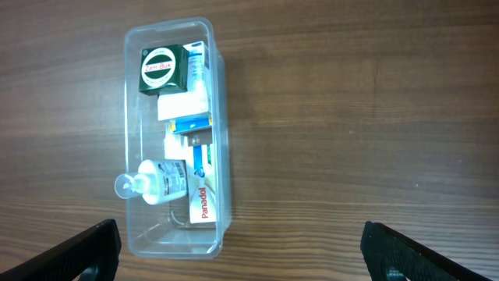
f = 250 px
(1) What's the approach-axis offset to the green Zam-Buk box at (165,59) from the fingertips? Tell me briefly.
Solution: It's 286 mm.
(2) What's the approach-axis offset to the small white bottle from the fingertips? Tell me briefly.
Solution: It's 209 mm.
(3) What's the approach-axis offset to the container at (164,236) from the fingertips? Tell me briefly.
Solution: It's 217 mm.
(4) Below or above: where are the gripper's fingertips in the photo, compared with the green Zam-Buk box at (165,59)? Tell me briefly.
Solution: In the photo, the gripper's fingertips are below the green Zam-Buk box at (165,59).
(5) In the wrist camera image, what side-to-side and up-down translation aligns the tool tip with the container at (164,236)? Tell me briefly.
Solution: Approximately 128 mm to the left and 224 mm down.
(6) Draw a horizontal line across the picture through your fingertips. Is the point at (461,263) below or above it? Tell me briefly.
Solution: In the picture, the point at (461,263) is below the fingertips.
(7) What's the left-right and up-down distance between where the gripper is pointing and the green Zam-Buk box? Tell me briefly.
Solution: Correction is 113 mm to the left and 28 mm up.
